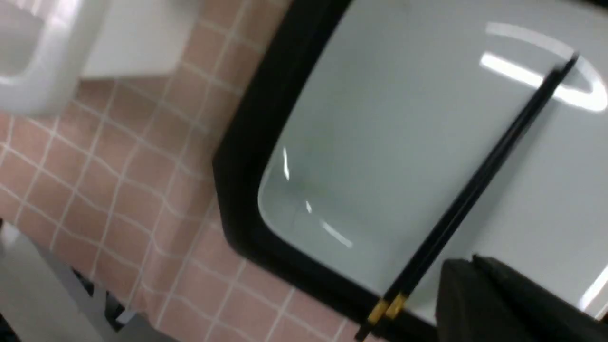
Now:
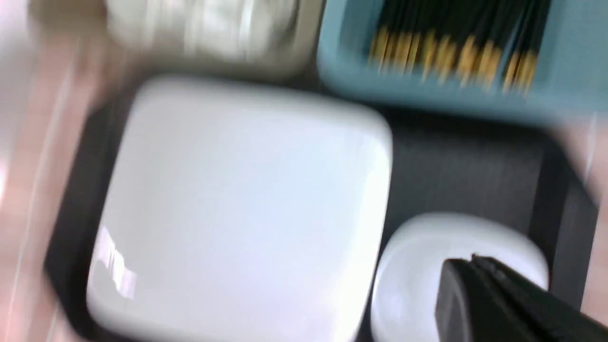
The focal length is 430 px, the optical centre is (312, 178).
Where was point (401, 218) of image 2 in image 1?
out of view
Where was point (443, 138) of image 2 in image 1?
out of view
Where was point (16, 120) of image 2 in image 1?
out of view
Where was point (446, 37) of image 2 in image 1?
out of view
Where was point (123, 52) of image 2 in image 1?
out of view
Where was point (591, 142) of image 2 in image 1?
out of view
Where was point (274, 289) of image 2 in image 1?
hidden
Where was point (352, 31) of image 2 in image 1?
out of view
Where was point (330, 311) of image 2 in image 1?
hidden
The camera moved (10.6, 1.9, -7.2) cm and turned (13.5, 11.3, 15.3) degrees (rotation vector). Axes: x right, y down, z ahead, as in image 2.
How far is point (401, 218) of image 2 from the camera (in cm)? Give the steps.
In image 1: out of view, so can't triangulate
Depth ≈ 36.6 cm
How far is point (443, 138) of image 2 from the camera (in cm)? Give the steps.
In image 1: out of view, so can't triangulate
Depth ≈ 36.8 cm
